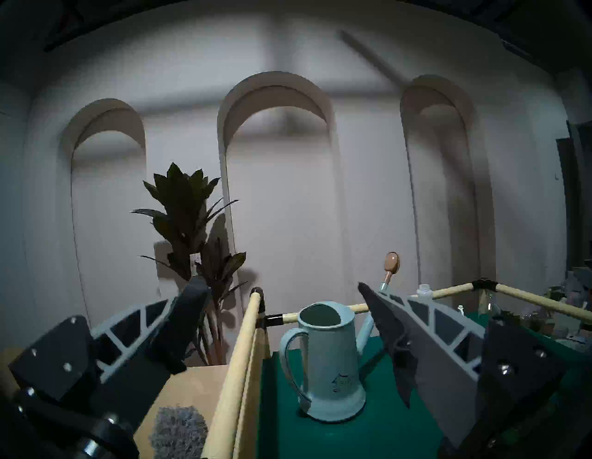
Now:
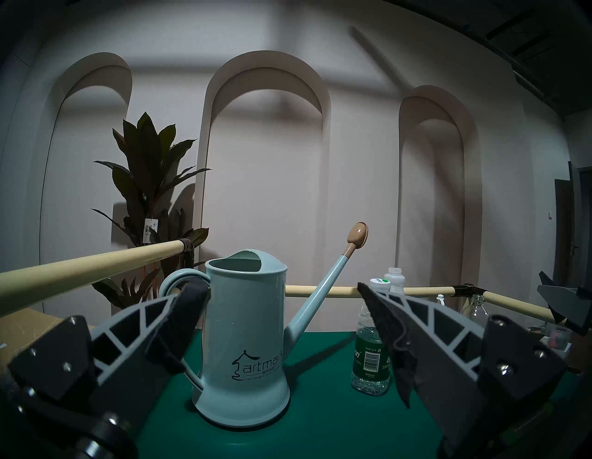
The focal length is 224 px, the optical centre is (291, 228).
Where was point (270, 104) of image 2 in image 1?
[277, 123]
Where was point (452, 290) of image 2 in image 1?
[471, 285]
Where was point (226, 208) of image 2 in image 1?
[254, 227]
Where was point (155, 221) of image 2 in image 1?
[198, 255]
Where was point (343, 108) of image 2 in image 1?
[347, 115]
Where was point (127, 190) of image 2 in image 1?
[168, 232]
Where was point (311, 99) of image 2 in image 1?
[313, 109]
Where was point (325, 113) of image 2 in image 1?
[330, 121]
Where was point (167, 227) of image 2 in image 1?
[208, 257]
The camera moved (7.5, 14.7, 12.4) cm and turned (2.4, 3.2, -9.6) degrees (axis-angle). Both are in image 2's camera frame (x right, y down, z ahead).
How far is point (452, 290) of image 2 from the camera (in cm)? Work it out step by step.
Match in image 1: (471, 285)
Lens distortion: too large to triangulate
Depth ≈ 57.1 cm
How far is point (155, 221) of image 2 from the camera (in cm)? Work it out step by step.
Match in image 1: (198, 255)
Lens distortion: small
Corrected for the turn = (198, 255) rotated by (-2.4, -3.2, 9.6) degrees = (178, 248)
Shift in y = 248 − 221 = 27 px
Pixels from centre = 248 − 228 = 20 px
Depth = (focal length × move down − pixels from centre × move ahead) ÷ shift = (224 × 14.7 − 20 × 12.4) ÷ 27 = (3292.8 − 248) ÷ 27 = 3044.8 ÷ 27 = 112.8 cm
